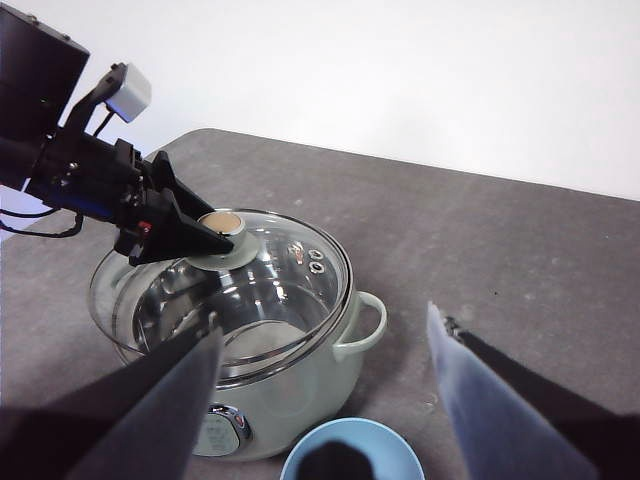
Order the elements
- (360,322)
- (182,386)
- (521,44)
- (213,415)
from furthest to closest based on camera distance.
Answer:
(521,44) → (360,322) → (213,415) → (182,386)

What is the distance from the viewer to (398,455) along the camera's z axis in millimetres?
396

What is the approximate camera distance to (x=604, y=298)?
556 millimetres

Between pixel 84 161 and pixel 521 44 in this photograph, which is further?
pixel 521 44

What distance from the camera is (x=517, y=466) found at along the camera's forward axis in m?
0.086

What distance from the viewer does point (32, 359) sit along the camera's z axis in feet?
1.871

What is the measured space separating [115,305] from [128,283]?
31 millimetres

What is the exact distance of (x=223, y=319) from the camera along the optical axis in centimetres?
54.4

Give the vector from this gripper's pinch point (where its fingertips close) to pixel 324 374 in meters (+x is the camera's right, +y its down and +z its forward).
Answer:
(-0.003, 0.095, 0.266)

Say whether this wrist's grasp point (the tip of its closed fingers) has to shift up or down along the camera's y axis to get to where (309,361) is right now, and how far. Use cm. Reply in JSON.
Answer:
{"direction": "down", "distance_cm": 7.8}

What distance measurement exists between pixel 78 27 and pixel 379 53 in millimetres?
794

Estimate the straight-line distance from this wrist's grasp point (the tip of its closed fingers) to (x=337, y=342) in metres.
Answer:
0.272

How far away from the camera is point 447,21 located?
2.278ft

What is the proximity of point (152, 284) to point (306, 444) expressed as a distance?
229 millimetres

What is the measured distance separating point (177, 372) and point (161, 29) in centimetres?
105.7

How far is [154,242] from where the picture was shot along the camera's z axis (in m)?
0.380

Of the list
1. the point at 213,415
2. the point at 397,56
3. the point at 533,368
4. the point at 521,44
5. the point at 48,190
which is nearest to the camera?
the point at 48,190

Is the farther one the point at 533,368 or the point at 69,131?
the point at 533,368

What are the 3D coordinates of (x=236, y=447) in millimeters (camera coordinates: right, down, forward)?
(-77, 177, 383)

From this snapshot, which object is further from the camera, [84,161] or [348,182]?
[348,182]

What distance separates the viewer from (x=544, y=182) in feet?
2.509

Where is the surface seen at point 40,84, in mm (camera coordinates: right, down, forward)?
(-189, -101, 297)

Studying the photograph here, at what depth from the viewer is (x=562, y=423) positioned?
0.245 ft

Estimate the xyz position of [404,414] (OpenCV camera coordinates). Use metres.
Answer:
(0.079, 0.181, 0.466)

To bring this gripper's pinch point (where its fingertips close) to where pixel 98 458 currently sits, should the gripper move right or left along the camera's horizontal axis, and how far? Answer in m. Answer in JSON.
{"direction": "left", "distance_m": 0.036}

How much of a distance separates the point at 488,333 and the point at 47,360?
21.38 inches

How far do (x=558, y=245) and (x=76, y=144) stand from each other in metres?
0.601
